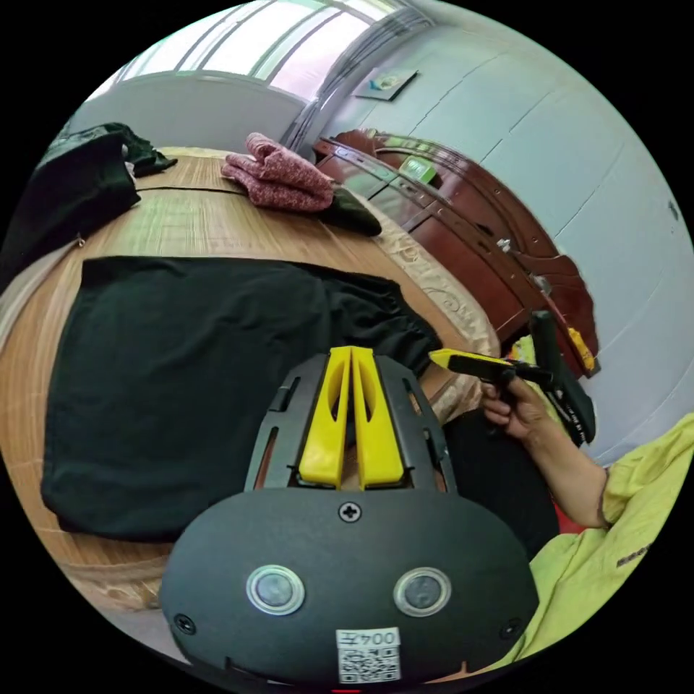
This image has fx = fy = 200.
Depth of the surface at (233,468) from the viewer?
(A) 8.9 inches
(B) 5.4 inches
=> (B) 5.4 inches
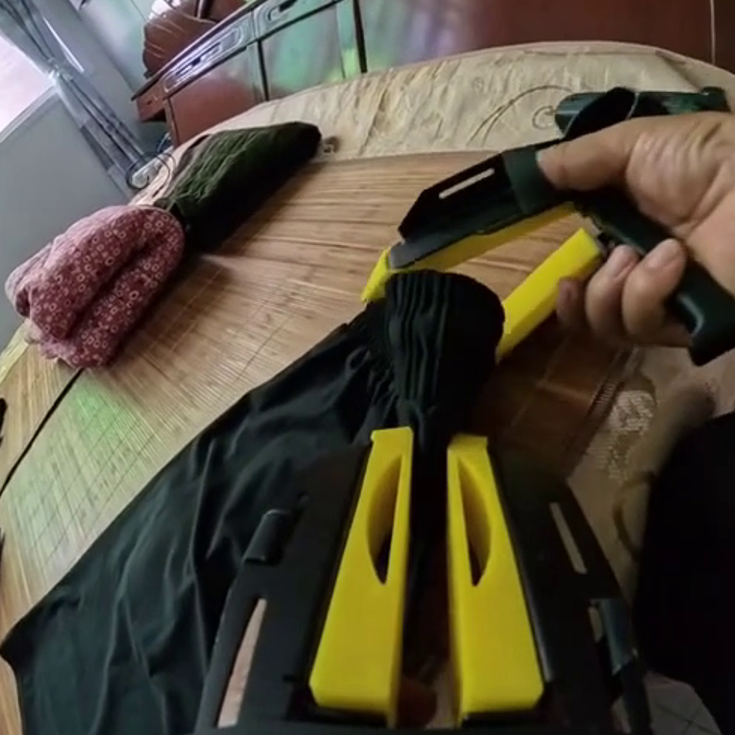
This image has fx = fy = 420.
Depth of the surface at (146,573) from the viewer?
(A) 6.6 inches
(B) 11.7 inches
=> (B) 11.7 inches
